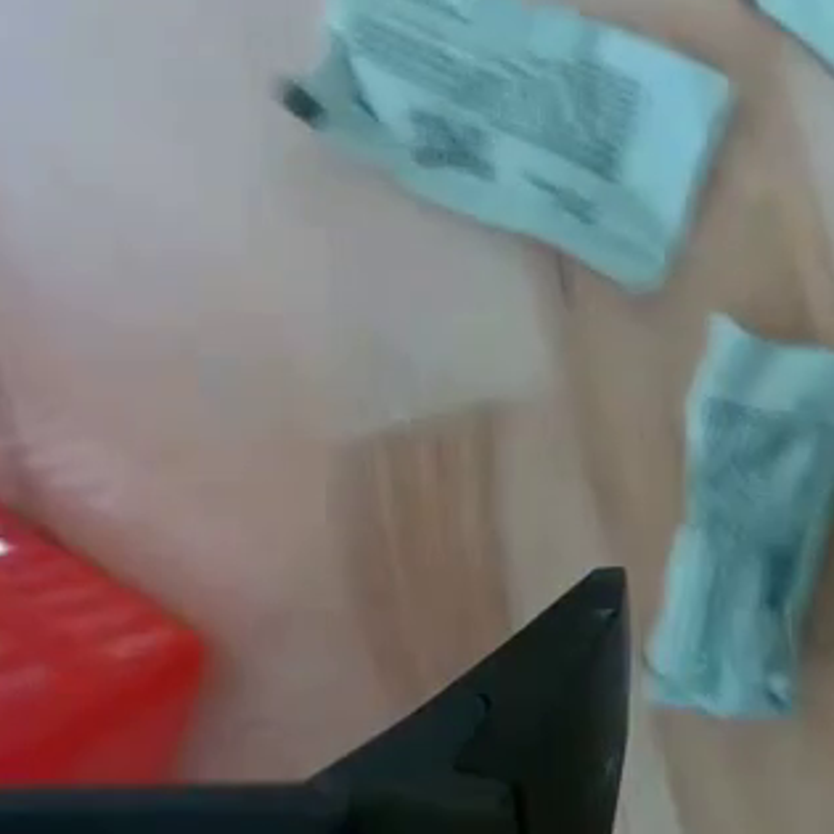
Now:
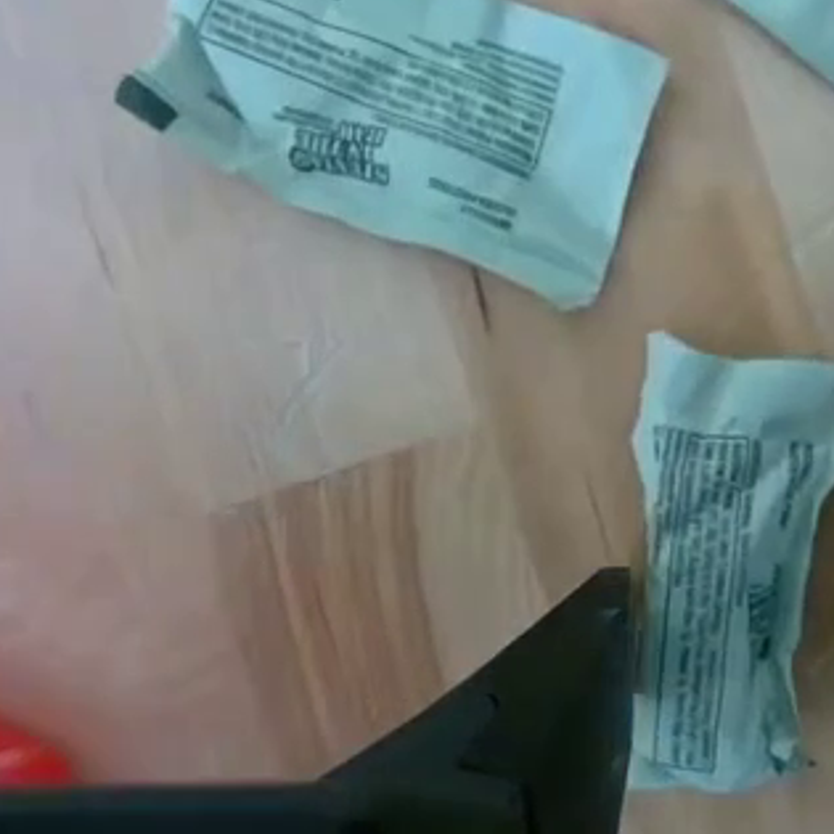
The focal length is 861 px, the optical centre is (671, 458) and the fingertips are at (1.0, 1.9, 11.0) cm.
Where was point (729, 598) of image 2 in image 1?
[749, 549]
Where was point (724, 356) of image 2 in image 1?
[770, 342]
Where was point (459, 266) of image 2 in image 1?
[546, 251]
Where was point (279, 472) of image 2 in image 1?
[384, 416]
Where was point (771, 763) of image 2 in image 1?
[770, 701]
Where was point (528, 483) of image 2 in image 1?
[592, 436]
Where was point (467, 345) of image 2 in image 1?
[549, 318]
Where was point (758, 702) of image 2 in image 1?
[763, 643]
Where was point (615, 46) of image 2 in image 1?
[687, 67]
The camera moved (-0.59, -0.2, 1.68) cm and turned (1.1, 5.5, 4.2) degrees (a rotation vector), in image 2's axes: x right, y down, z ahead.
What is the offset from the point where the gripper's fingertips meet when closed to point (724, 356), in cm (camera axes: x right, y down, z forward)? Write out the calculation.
Same point in image 1: (770, 342)
Lens distortion: small
Without the rotation = (770, 342) rotated by (-1.1, -5.5, -4.2) degrees = (679, 356)
Disparity in x = 679 - 724 = -45 px
Pixels from centre = 679 - 671 = 8 px
Depth = (focal length * move right - pixels from centre * move ahead) / disparity = (861 * (-0.59) - 8 * 1.68) / (-45) = (-507.99 - 13.44) / (-45) = -521.43 / (-45) = 11.6 cm
Right of the camera = (x - centre x) * depth / focal length = (724 - 671) * 11.6 / 861 = 0.7 cm
Down from the camera = (y - centre y) * depth / focal length = (356 - 458) * 11.6 / 861 = -1.4 cm
From the fingertips = (right, down, depth) - fingertips = (0.7, -1.4, 11.6) - (1.0, 1.9, 11.0) = (-0.3, -3.3, 0.6) cm
Would the fingertips close on that exact spot? no
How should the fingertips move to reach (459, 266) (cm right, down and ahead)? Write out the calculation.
Same point in image 1: (546, 251)
Lens distortion: small
Without the rotation = (546, 251) rotated by (-1.1, -5.5, -4.2) degrees = (446, 277)
Disparity in x = 446 - 459 = -13 px
Pixels from centre = 446 - 671 = -225 px
Depth = (focal length * move right - pixels from centre * move ahead) / disparity = (861 * (-0.59) - (-225) * 1.68) / (-13) = (-507.99 - (-378)) / (-13) = -129.99 / (-13) = 10.0 cm
Right of the camera = (x - centre x) * depth / focal length = (459 - 671) * 10.0 / 861 = -2.5 cm
Down from the camera = (y - centre y) * depth / focal length = (266 - 458) * 10.0 / 861 = -2.2 cm
From the fingertips = (right, down, depth) - fingertips = (-2.5, -2.2, 10.0) - (1.0, 1.9, 11.0) = (-3.5, -4.1, -1.0) cm
Would the fingertips close on that exact spot? no
